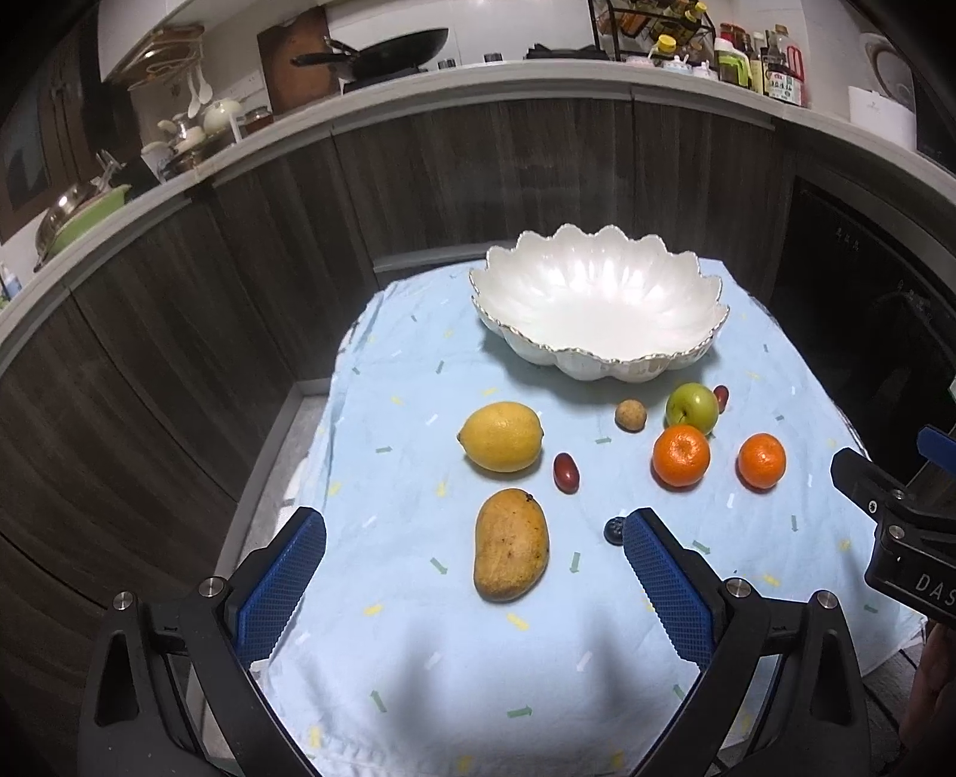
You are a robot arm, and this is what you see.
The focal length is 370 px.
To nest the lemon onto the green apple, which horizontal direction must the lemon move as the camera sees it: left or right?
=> right
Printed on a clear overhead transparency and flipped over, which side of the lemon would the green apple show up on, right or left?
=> left
